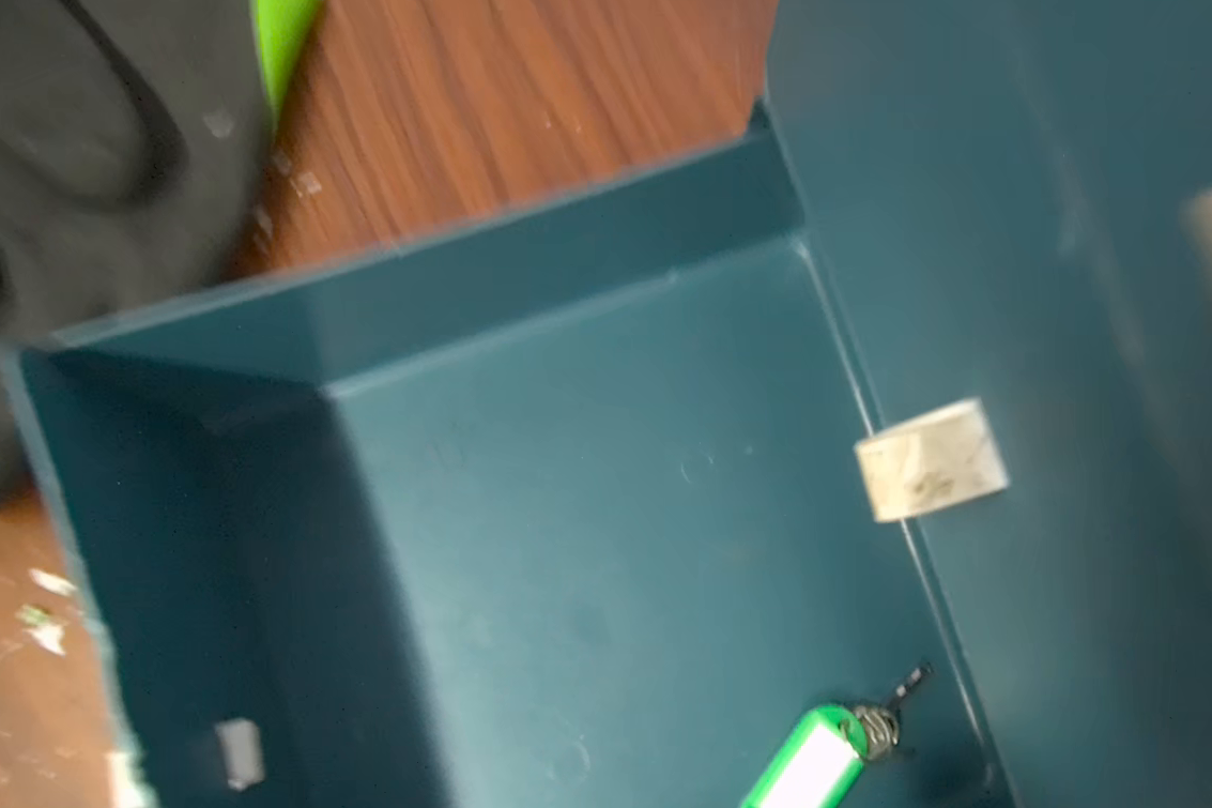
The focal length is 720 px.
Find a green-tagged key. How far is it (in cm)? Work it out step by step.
Location: (839, 735)
Endpoints: (796, 724), (856, 776)
Size in pixels = √((856 − 796)² + (776 − 724)²) = 79 px
True size ≈ 2.3 cm
Depth = focal length × true size ÷ size in pixels = 720 × 2.3 ÷ 79 = 21.0 cm
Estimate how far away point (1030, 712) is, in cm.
14.1
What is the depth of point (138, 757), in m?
0.146
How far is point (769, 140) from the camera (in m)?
0.189
